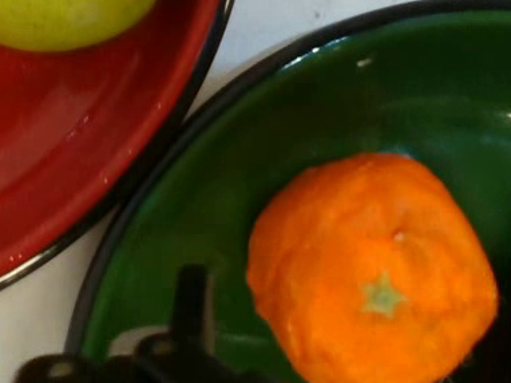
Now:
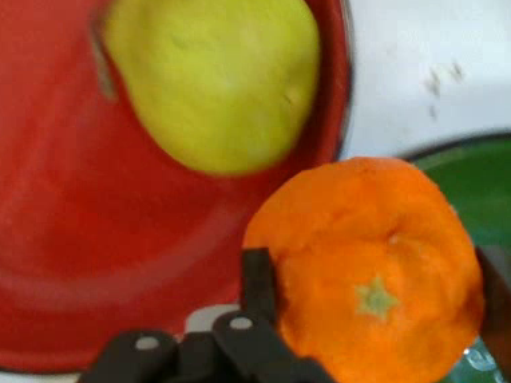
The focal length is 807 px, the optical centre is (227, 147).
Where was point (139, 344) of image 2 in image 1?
on the gripper
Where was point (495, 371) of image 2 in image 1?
hidden
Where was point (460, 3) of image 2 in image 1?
out of view
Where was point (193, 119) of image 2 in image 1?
out of view
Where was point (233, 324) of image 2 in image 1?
on the gripper
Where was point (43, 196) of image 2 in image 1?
out of view
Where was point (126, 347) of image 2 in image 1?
on the gripper
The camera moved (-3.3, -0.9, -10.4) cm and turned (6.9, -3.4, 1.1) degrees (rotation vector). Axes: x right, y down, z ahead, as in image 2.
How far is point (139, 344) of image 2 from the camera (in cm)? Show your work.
Same point in image 1: it moves with the camera, so can't triangulate
Depth ~ 13.1 cm
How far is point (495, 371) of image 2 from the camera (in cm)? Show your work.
Same point in image 1: hidden, so can't triangulate
Depth ~ 33.0 cm
